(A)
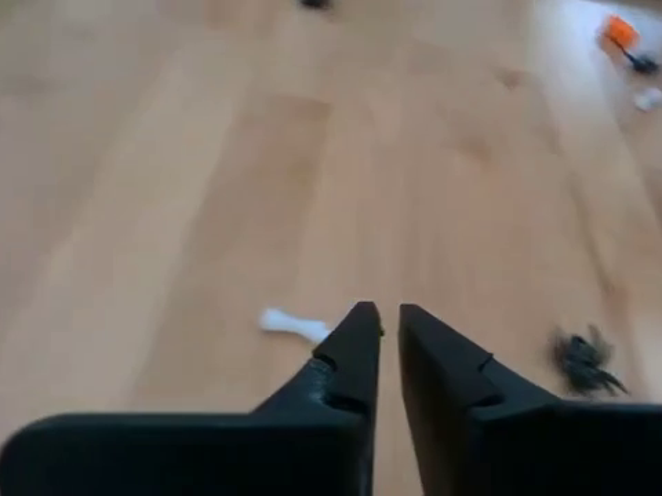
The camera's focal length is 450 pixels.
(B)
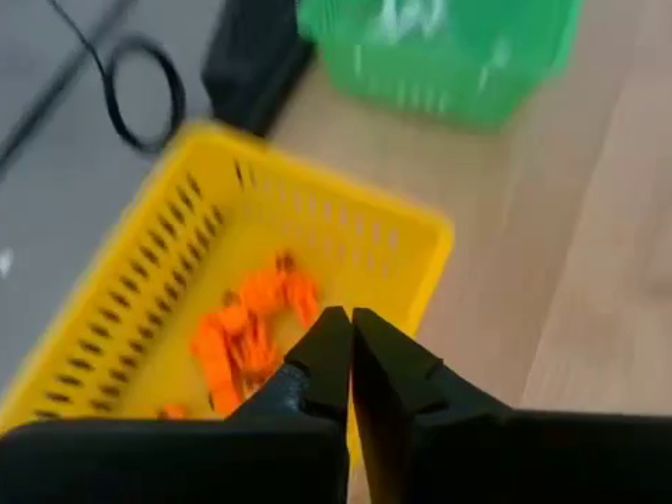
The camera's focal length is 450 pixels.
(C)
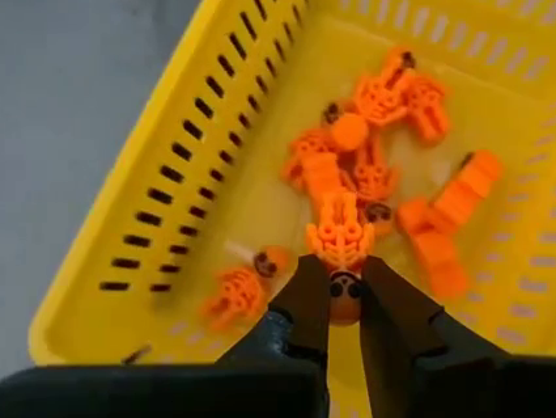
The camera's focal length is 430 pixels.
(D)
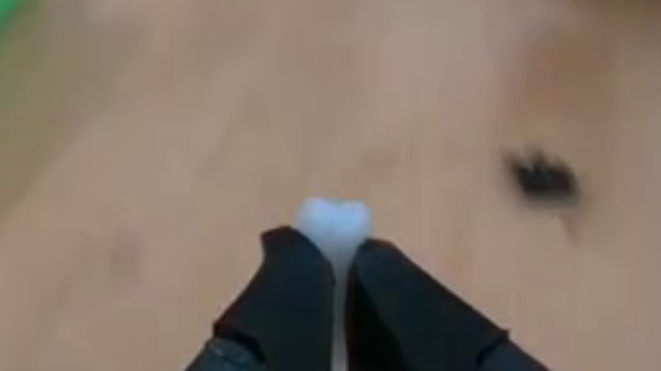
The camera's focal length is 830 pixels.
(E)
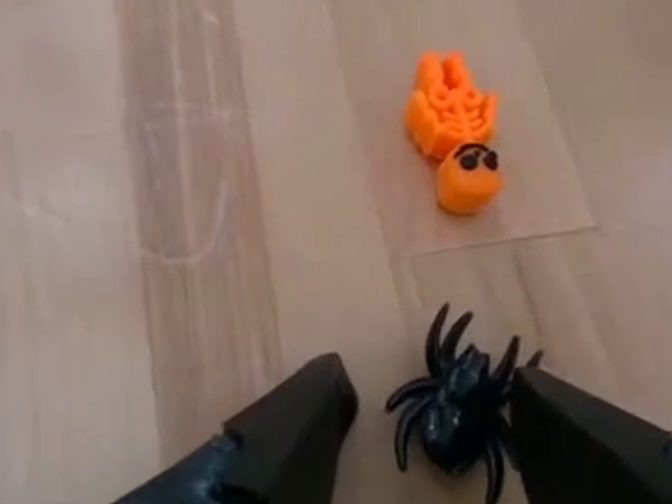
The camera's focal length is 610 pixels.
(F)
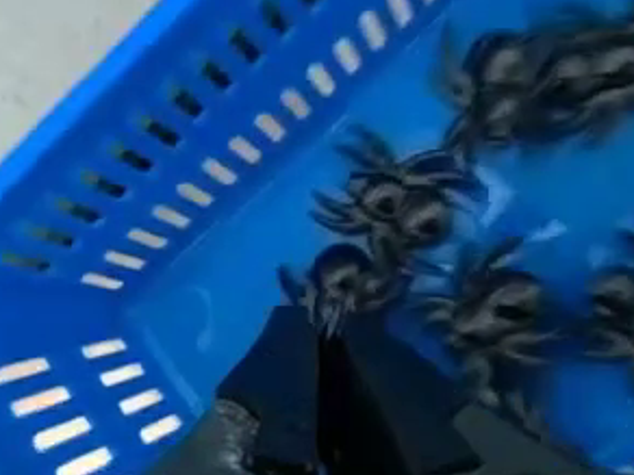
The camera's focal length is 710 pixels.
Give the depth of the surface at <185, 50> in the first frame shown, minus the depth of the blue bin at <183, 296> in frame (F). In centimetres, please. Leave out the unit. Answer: 10.8
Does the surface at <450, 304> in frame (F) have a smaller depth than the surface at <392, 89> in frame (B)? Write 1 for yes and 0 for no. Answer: 1
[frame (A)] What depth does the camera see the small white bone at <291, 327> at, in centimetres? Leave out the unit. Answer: 16.9
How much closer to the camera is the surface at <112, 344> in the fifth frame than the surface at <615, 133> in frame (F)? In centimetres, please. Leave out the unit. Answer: 3.1
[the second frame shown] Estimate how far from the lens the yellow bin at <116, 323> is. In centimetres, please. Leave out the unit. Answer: 17.9
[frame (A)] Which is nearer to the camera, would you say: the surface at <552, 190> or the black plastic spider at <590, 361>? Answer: black plastic spider at <590, 361>
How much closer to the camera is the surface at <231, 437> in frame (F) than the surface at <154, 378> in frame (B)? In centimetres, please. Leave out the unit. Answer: 13.0
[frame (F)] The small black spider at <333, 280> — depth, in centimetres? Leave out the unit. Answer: 14.4
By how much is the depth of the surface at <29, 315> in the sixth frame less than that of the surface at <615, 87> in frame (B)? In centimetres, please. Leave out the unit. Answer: 11.1
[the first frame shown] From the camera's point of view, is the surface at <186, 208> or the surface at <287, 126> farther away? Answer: surface at <287, 126>
